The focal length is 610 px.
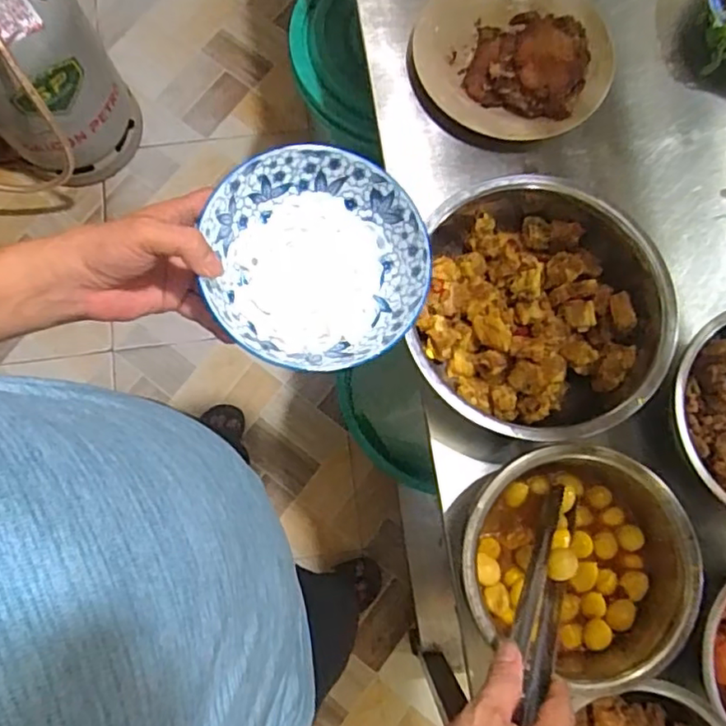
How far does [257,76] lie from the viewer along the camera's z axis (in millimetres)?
1425

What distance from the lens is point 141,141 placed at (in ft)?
4.673

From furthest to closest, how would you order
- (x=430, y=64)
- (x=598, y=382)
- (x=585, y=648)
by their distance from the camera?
(x=430, y=64), (x=598, y=382), (x=585, y=648)

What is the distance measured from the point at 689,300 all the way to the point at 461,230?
9.78 inches

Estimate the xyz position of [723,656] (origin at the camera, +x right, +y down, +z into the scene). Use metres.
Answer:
(0.309, 0.252, 0.521)

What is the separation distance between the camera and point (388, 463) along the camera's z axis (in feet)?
2.799

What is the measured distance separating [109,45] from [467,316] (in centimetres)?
132.1

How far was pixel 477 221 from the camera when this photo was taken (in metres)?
0.595

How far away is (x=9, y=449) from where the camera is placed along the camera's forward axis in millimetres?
231

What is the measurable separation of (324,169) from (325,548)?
961 millimetres

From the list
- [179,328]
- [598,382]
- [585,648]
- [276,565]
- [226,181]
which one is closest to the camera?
[276,565]

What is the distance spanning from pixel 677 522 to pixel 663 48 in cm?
51.9

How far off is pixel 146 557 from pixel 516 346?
15.38 inches

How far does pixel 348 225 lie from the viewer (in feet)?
1.640

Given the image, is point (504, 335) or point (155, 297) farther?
point (504, 335)

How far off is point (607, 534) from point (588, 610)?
0.067 meters

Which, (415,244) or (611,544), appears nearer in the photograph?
(415,244)

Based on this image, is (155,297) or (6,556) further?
(155,297)

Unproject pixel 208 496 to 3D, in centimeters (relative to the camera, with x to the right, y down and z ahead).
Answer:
(-8.1, 7.0, 32.0)

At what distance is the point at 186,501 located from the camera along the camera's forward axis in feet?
0.987

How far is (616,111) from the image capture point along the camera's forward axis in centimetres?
65.8

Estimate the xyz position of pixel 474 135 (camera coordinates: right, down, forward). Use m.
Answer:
(0.120, -0.245, 0.653)

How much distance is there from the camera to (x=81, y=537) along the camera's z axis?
0.233 m
